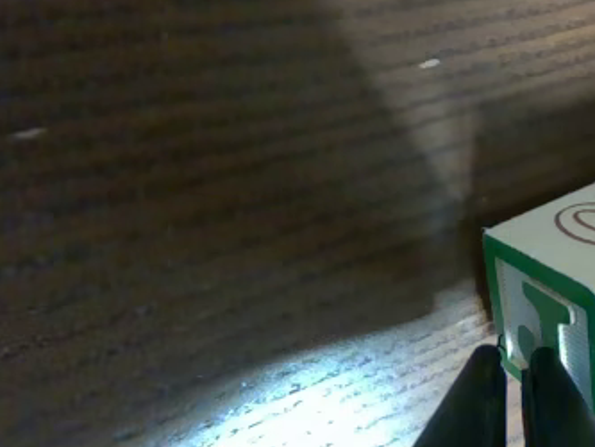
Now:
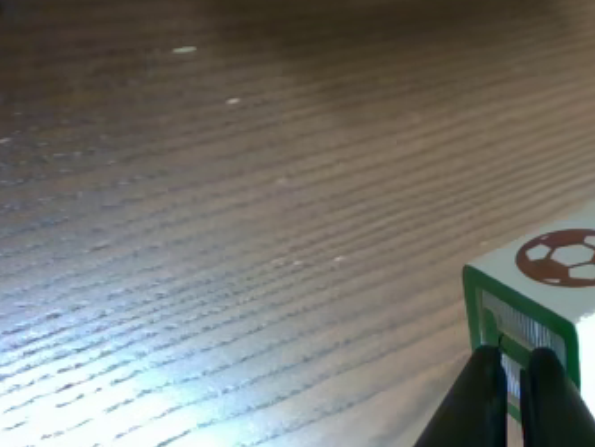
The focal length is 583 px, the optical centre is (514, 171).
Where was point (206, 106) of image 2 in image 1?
[386, 70]
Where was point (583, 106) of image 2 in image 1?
out of view
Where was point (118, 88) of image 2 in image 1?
[244, 32]
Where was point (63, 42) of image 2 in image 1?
out of view
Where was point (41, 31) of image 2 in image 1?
out of view
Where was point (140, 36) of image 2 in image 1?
out of view
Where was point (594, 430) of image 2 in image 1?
on the gripper
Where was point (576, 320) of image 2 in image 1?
moved
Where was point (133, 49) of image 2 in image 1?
out of view
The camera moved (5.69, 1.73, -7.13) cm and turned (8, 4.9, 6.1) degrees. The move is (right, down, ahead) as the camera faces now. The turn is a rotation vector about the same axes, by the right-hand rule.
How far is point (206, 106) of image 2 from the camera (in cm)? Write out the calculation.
In image 1: (386, 70)
Lens distortion: small
Corrected for the turn = (386, 70) rotated by (-8, -4.9, -6.1) degrees = (329, 168)
Disparity in x = 329 - 206 = 123 px
Pixels from centre = 329 - 514 = -185 px
Depth = (focal length · move right - pixels from centre · move ahead) / disparity = (583 · 5.69 - (-185) · (-7.13)) / 123 = (3317.27 - 1319.05) / 123 = 1998.22 / 123 = 16.2 cm
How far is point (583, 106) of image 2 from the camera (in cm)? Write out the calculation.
In image 1: out of view, so can't triangulate
Estimated depth ≈ 25.8 cm
